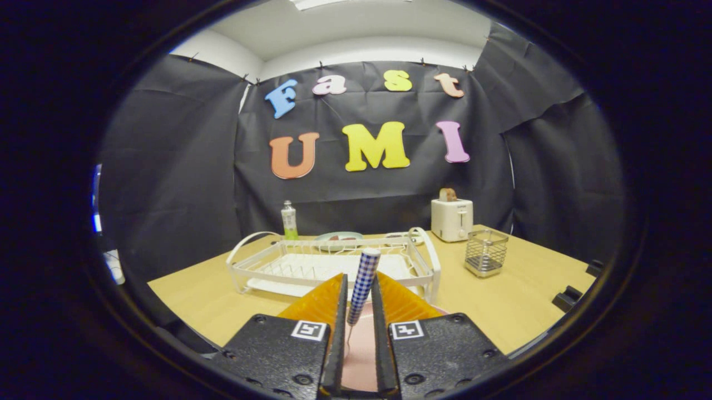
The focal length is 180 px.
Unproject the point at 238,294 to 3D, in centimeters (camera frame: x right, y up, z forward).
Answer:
(-27.2, -22.7, 27.4)

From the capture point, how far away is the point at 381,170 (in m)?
0.96

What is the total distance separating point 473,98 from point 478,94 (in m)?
0.10

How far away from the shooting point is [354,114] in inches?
37.48

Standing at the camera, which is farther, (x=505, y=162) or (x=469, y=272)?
(x=505, y=162)

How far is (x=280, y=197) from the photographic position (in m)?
0.98

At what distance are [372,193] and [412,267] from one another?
0.60 m

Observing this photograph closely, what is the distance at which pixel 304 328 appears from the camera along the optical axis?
0.06 m

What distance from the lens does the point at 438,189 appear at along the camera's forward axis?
0.94 meters

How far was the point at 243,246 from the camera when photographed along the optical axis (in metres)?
0.66

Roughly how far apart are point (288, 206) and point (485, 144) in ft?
4.02

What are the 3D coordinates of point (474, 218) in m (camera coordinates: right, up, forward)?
(0.693, -0.093, 0.941)

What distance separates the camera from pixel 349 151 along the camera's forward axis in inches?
37.97

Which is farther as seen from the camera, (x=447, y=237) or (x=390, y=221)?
(x=390, y=221)

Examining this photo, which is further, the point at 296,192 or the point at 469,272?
the point at 296,192

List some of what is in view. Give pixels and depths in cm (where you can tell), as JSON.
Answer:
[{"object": "spoon", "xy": [362, 285], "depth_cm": 11.5}, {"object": "white dish rack", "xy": [334, 264], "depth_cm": 48.0}, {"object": "wire basket", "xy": [486, 253]}, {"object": "white toaster", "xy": [451, 219], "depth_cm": 60.5}, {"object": "pink plate", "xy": [359, 350]}, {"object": "table", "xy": [512, 300]}]

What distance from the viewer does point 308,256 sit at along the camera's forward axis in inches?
21.29

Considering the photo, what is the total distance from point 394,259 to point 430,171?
663 mm
